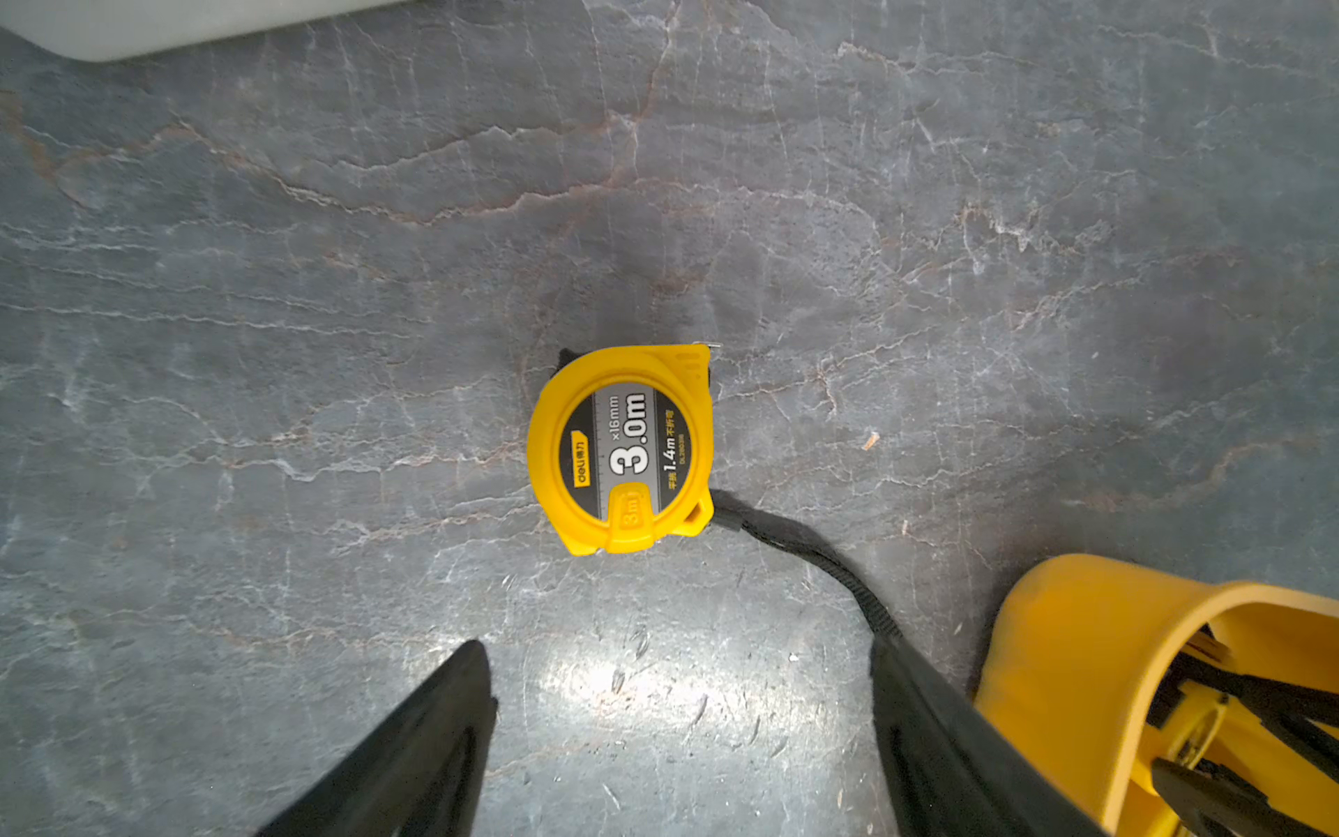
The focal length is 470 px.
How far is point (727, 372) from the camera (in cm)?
17.8
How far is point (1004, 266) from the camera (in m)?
0.201
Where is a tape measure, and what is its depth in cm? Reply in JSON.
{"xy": [621, 425], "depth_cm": 14.0}
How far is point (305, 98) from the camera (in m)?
0.145
